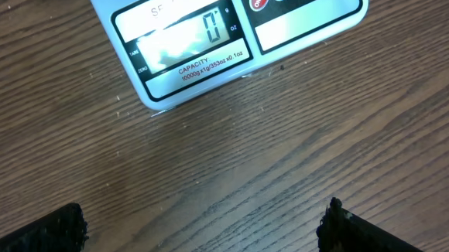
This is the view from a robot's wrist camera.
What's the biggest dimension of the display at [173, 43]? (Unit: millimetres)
52 mm

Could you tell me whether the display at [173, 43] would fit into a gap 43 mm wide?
yes

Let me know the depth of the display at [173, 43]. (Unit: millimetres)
148 mm

